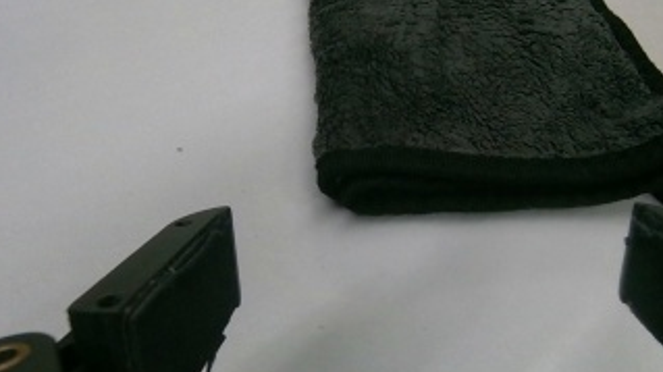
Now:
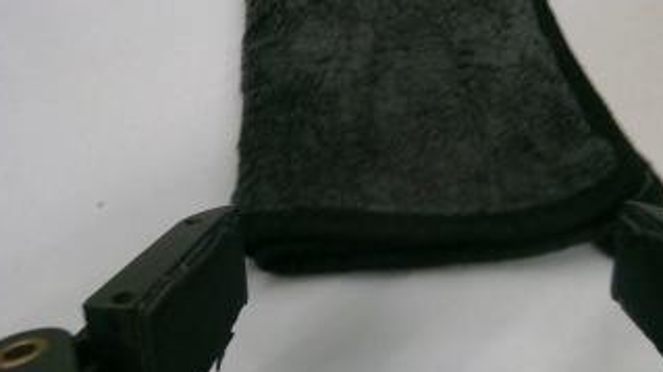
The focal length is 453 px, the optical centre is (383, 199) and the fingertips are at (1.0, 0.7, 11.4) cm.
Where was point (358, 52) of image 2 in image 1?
[424, 18]
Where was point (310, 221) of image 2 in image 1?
[398, 158]
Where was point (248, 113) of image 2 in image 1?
[325, 66]
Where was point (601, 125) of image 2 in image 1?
[661, 86]
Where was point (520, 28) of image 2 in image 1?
[574, 3]
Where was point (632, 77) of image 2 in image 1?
out of view
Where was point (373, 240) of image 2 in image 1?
[456, 179]
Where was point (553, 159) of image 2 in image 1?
[618, 116]
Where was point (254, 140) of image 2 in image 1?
[334, 88]
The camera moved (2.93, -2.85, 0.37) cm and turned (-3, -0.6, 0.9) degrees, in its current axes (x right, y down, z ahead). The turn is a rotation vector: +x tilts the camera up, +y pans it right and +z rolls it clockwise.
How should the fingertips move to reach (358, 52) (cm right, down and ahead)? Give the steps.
Match in image 1: (424, 18)
Lens distortion: small
Without the rotation = (424, 18) rotated by (3, 0.6, -0.9) degrees = (427, -11)
Parallax in x = 427 - 358 = 69 px
Pixels from centre = 427 - 383 = 44 px
Depth = (focal length * move right - pixels from centre * move ahead) / parallax = (453 * 2.93 - 44 * 0.37) / 69 = (1327.29 - 16.28) / 69 = 1311.01 / 69 = 19.0 cm
Right of the camera = (x - centre x) * depth / focal length = (358 - 383) * 19.0 / 453 = -1.0 cm
Down from the camera = (y - centre y) * depth / focal length = (52 - 199) * 19.0 / 453 = -6.2 cm
Offset = (right, down, depth) - fingertips = (-1.0, -6.2, 19.0) - (1.0, 0.7, 11.4) = (-2.0, -6.9, 7.6) cm
Between the fingers? no
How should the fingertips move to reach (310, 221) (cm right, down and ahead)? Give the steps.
Match in image 1: (398, 158)
Lens distortion: small
Without the rotation = (398, 158) rotated by (3, 0.6, -0.9) degrees = (402, 134)
Parallax in x = 402 - 310 = 92 px
Pixels from centre = 402 - 383 = 19 px
Depth = (focal length * move right - pixels from centre * move ahead) / parallax = (453 * 2.93 - 19 * 0.37) / 92 = (1327.29 - 7.03) / 92 = 1320.26 / 92 = 14.4 cm
Right of the camera = (x - centre x) * depth / focal length = (310 - 383) * 14.4 / 453 = -2.3 cm
Down from the camera = (y - centre y) * depth / focal length = (221 - 199) * 14.4 / 453 = 0.7 cm
Offset = (right, down, depth) - fingertips = (-2.3, 0.7, 14.4) - (1.0, 0.7, 11.4) = (-3.3, 0.0, 3.0) cm
Between the fingers? no
